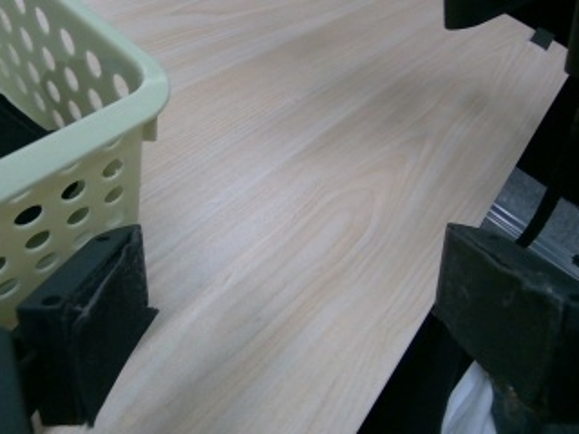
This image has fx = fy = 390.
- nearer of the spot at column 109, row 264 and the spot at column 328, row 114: the spot at column 109, row 264
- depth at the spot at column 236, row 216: 8 in
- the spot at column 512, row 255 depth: 3 in
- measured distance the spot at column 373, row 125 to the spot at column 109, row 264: 9 in
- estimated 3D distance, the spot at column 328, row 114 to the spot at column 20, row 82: 7 in
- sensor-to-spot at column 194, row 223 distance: 7 in
